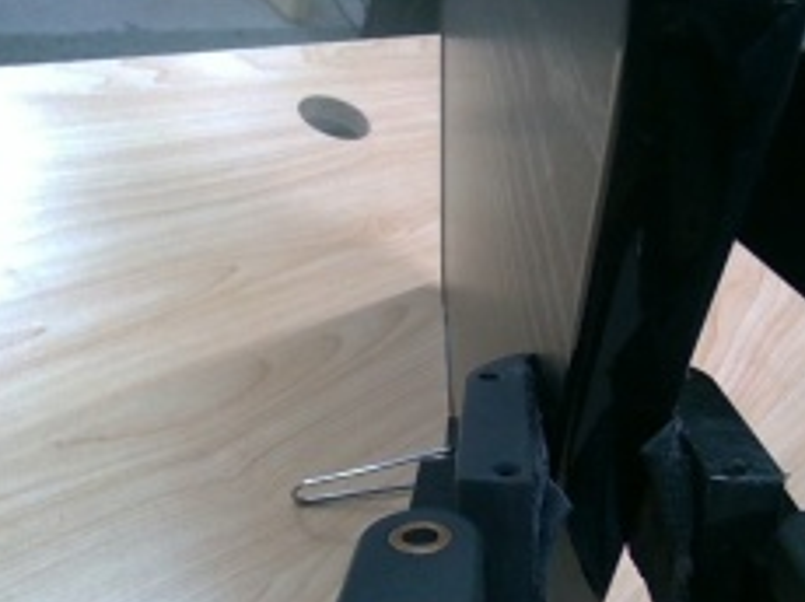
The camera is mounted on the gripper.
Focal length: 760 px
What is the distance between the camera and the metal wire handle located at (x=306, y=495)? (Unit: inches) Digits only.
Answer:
12.9
